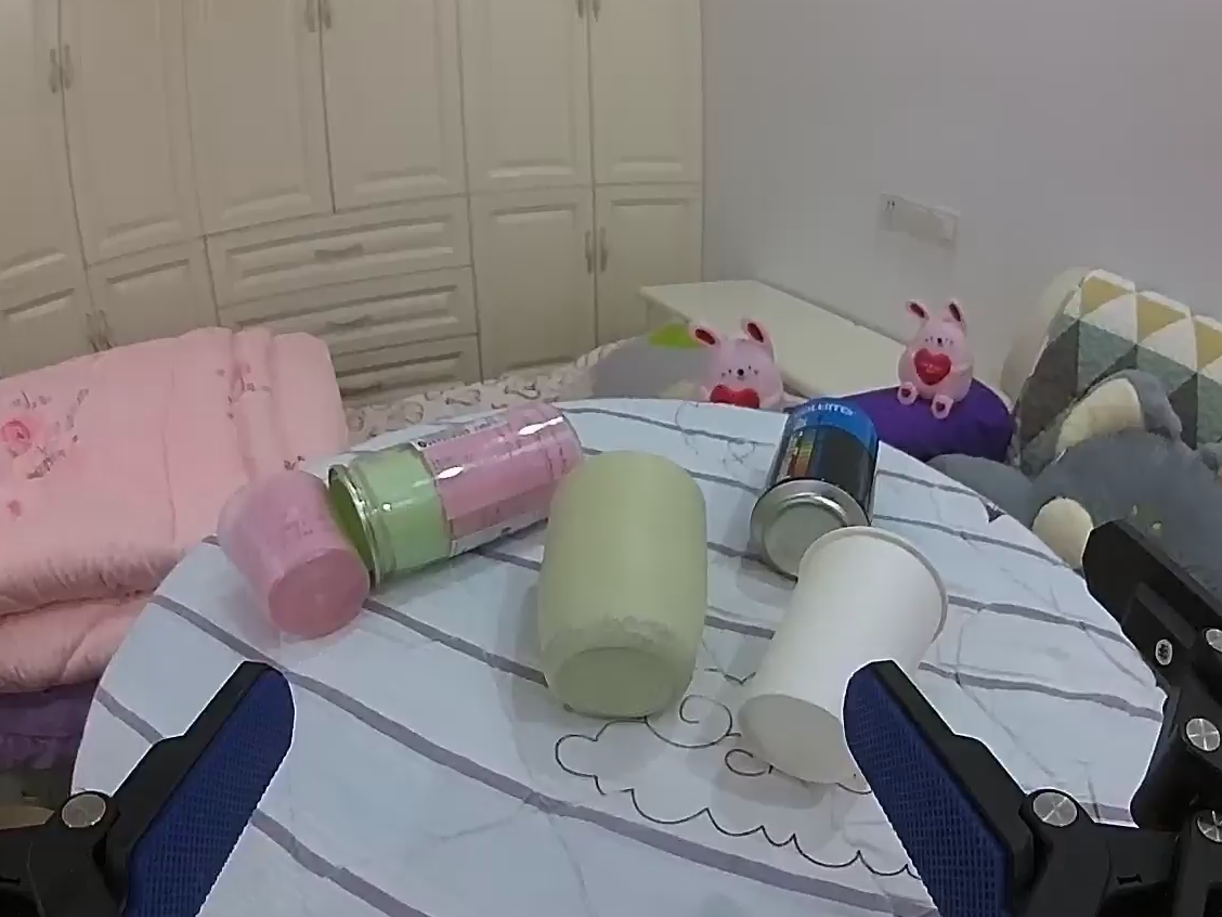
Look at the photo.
- Which one is closer to the lens, the pink lid at (281, 537) or the white paper cup at (870, 601), in this image?
- The pink lid at (281, 537) and the white paper cup at (870, 601) differ in depth, and the closer of them is the white paper cup.
- Let me know whether the pale green cup at (623, 556) exceeds 13 centimetres in width.
- nope
